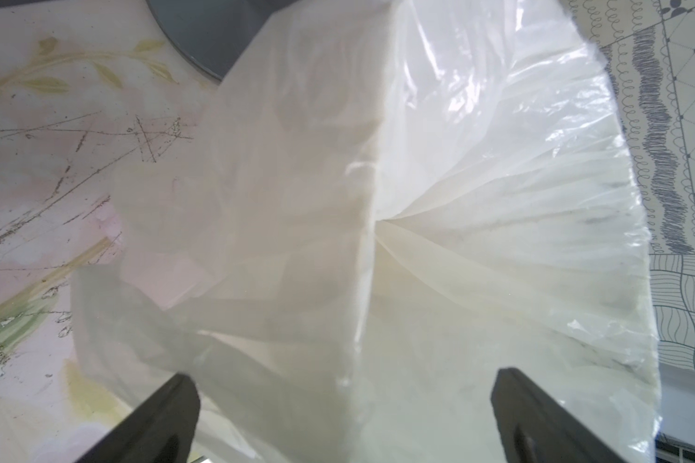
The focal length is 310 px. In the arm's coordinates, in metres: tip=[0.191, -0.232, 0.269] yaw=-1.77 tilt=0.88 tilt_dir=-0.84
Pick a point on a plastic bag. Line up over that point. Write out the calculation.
Plastic bag: at (363, 204)
Where the gripper would land: (193, 313)
Error right in the picture ≈ -0.022 m (measured in the arm's xy plane; from this camera angle, the point appears right of the landing spot)
Error up in the picture ≈ 0.043 m
Picture right, in the arm's axes = (cos(yaw), sin(yaw)) = (cos(-1.77), sin(-1.77)) = (-0.198, -0.980)
Picture up, in the arm's axes = (-sin(yaw), cos(yaw)) = (0.980, -0.198)
Move = error right × picture right + error up × picture up = -0.022 × (-0.198, -0.980) + 0.043 × (0.980, -0.198) = (0.046, 0.013) m
Target = tip + move = (0.191, -0.232) + (0.046, 0.013) = (0.237, -0.219) m
Length of the move = √(0.046² + 0.013²) = 0.048 m
Lined up before moving (within 0.02 m)? 0.048 ≥ 0.02, so no
